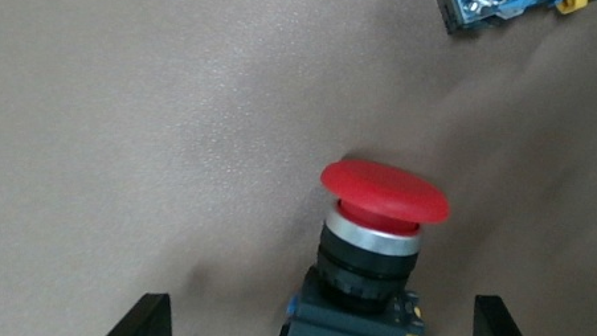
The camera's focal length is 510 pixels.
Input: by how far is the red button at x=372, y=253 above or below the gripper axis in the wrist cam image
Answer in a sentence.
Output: It's 1.0in up.
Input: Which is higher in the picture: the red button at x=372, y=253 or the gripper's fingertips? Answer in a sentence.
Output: The red button at x=372, y=253 is higher in the picture.
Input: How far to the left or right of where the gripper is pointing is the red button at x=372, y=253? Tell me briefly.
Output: Just about 0.6in to the right.
